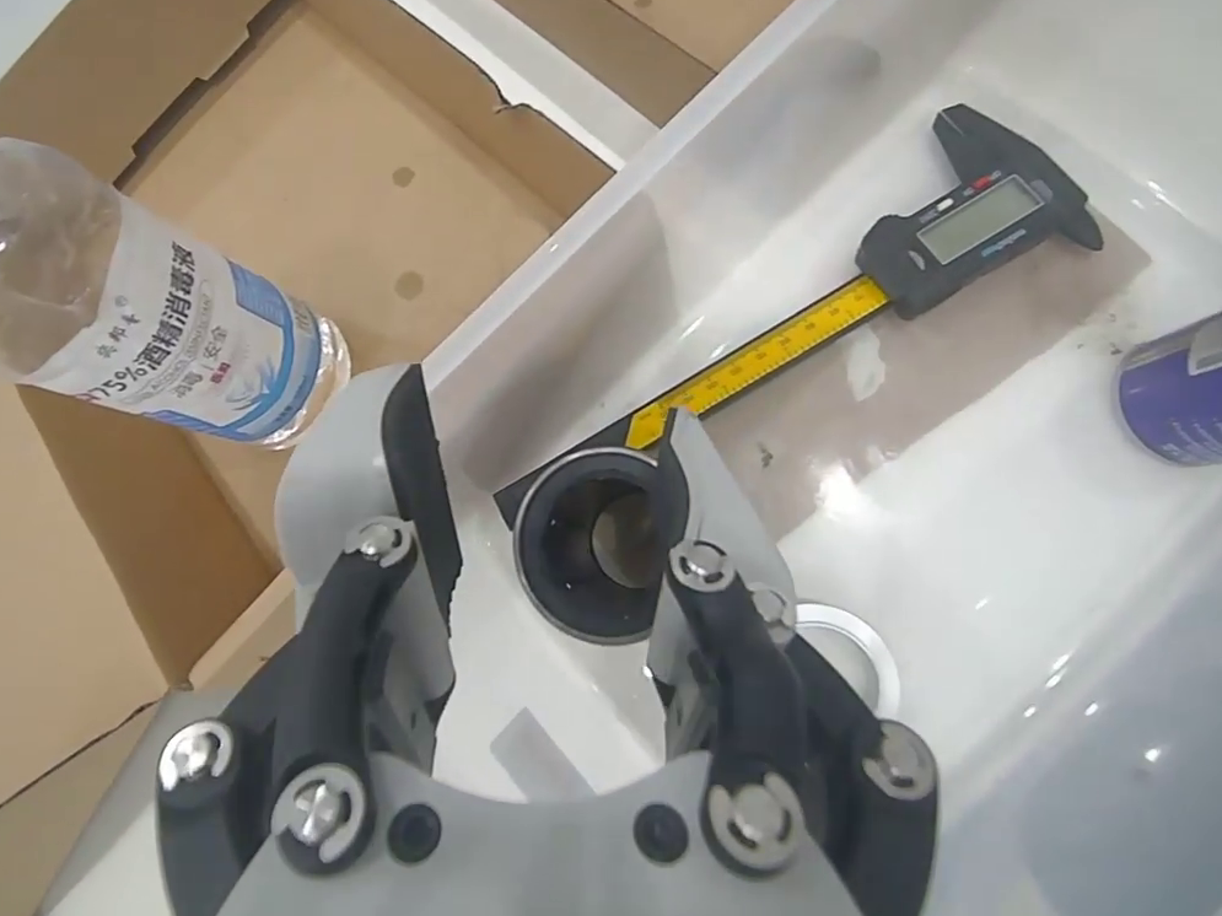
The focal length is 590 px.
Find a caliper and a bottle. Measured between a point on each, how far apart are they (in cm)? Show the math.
Caliper: pixel (918, 258), depth ≈ 19.5 cm
Bottle: pixel (69, 284), depth ≈ 14.7 cm
Offset across the image ≈ 25.1 cm
Depth offset = 19.5 - 14.7 = 4.8 cm
Straight-line distance = √(offset across the image² + depth offset²) = √(25.1² + 4.8²) = 25.6 cm
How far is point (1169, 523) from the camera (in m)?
0.173
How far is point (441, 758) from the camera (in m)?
0.222
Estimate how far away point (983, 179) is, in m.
0.196
